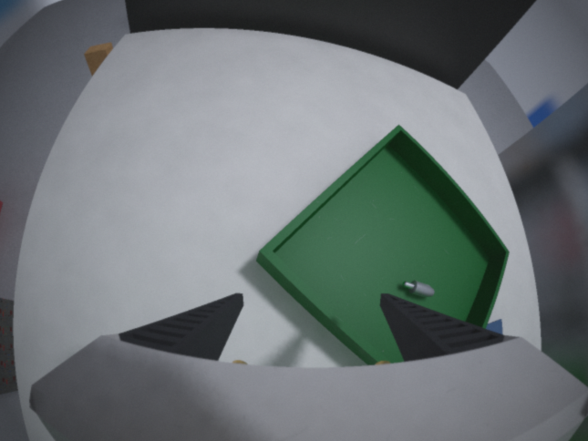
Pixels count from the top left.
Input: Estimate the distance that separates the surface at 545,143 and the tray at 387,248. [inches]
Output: 28 inches
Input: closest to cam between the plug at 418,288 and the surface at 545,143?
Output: The plug at 418,288
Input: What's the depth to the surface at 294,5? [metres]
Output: 0.31 metres
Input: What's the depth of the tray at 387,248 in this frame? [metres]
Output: 0.22 metres
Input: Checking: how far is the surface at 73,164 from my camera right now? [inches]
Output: 7 inches
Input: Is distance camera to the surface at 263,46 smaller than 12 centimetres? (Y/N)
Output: N
